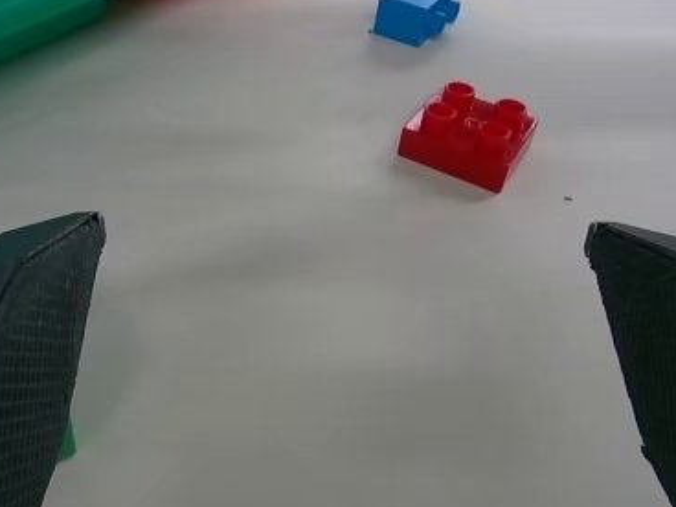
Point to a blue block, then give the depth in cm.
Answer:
(416, 8), 26.4 cm

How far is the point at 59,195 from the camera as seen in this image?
0.178 m

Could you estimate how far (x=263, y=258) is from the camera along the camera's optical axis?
0.171 m

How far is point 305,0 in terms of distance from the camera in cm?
29.0

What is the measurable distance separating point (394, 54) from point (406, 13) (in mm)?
18

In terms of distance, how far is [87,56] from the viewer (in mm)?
235

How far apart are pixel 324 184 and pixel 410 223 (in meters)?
0.026

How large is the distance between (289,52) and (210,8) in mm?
45

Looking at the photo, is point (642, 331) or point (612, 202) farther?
point (612, 202)

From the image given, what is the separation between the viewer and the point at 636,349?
0.303ft

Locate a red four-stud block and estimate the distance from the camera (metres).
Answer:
(467, 133), 0.209 metres

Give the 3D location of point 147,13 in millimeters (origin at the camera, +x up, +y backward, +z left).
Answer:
(91, -265, 72)

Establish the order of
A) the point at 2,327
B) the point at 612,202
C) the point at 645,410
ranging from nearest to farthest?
the point at 2,327
the point at 645,410
the point at 612,202

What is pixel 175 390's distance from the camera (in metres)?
0.138

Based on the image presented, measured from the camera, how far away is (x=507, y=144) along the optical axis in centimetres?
20.1

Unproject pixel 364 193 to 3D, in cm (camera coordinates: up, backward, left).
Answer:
(1.6, -19.7, -0.7)

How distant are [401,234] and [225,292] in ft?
0.165

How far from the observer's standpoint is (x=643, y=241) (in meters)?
0.092
